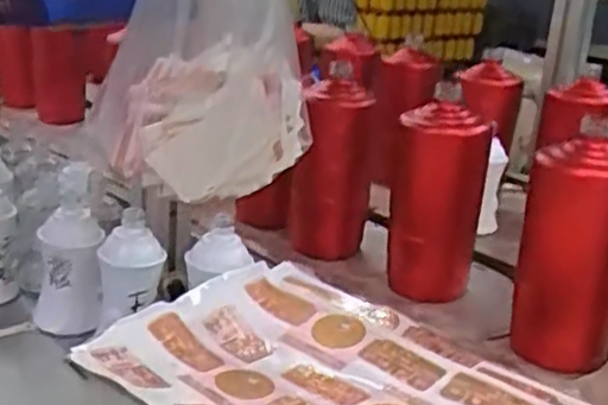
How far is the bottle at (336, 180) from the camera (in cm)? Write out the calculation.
Opposite edges: (342, 79), (324, 261)
Real size ≈ 19.2 cm
Apparent size = √((342 − 324)² + (261 − 79)²) = 183 px
Focal length ≈ 790 px
Distance from the camera = focal length × real size / apparent size = 790 × 19.2 / 183 = 82.9 cm
